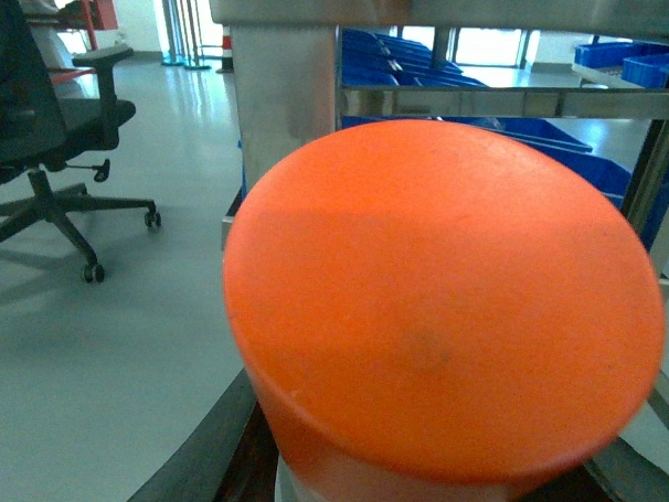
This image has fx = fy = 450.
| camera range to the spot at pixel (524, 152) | 0.072 m |
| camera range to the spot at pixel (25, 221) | 1.401 m |
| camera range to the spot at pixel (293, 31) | 0.157 m |
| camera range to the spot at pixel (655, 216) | 0.848 m |
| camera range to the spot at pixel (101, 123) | 1.332 m |
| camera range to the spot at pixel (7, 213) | 1.480 m |
